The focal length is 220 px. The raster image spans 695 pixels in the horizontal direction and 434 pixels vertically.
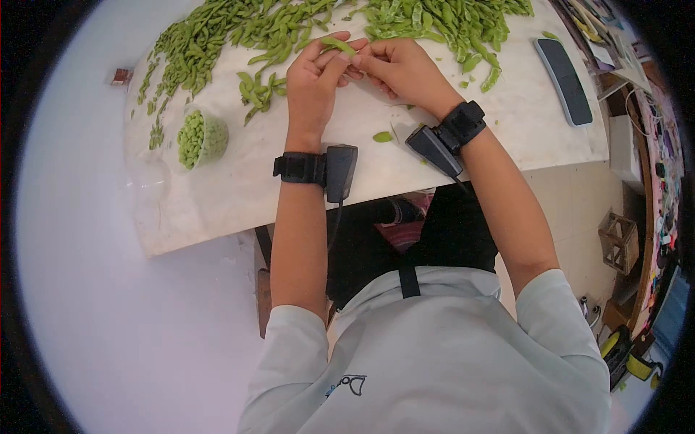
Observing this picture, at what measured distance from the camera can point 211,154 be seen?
282 millimetres

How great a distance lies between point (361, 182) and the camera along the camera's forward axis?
0.930 ft

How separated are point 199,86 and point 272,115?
203 millimetres

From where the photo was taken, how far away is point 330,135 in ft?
0.91

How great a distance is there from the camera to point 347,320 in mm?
416

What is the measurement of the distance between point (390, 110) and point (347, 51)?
9.6cm

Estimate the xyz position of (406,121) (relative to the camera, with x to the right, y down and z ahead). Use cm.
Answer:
(6.3, -13.6, 25.8)

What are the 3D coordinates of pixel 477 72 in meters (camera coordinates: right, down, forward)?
(0.166, -0.212, 0.216)

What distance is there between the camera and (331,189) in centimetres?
26.6

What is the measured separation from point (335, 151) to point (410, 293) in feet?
0.87

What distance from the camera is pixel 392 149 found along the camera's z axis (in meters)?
0.27

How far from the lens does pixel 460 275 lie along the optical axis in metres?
0.37

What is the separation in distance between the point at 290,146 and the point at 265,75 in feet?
0.52

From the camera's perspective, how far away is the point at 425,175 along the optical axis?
269 mm

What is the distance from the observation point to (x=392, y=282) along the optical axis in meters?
0.41

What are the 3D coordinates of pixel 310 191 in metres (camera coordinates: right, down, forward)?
(-0.055, -0.043, 0.263)
